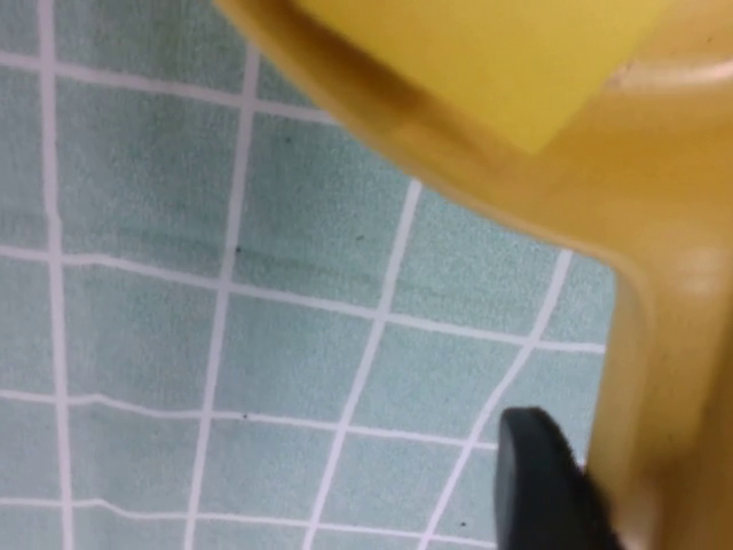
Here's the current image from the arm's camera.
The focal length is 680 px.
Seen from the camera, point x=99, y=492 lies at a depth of 8.4 inches.
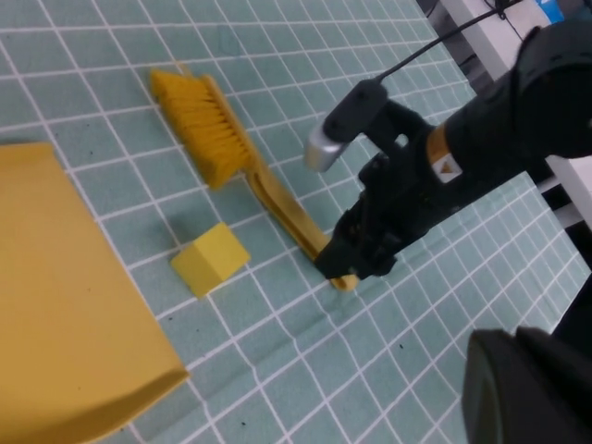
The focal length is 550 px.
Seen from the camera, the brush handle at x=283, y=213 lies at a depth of 19.1 inches.
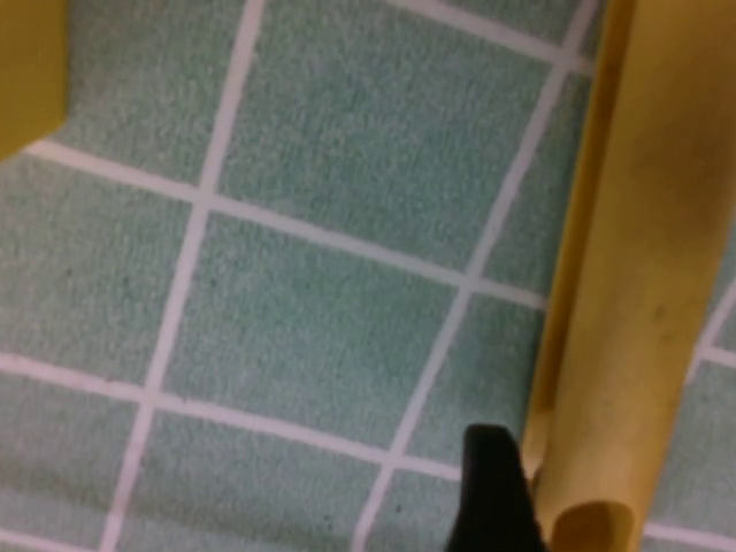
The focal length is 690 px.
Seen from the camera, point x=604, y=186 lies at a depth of 4.1 inches.
